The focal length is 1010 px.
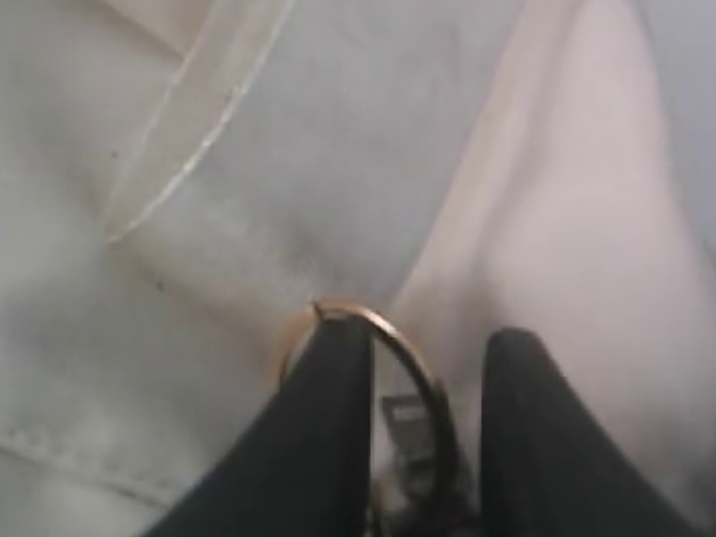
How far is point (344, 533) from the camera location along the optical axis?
0.095 meters

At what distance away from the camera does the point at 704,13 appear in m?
0.254

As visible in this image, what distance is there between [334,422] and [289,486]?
0.011 meters

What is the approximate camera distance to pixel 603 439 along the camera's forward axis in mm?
94

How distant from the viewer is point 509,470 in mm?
95

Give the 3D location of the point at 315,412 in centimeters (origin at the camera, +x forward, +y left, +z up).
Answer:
(9.6, 0.4, -1.3)

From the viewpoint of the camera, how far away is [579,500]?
0.273ft

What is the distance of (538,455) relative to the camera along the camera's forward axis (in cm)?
9.0

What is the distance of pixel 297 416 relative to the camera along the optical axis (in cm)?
9.6

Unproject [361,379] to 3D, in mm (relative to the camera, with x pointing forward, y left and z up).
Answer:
(104, 0, -11)

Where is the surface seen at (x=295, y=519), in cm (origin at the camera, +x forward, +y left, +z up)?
(8.0, 0.5, -1.9)

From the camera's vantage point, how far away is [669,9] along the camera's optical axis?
25.3cm

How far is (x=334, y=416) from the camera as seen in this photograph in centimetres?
9.6
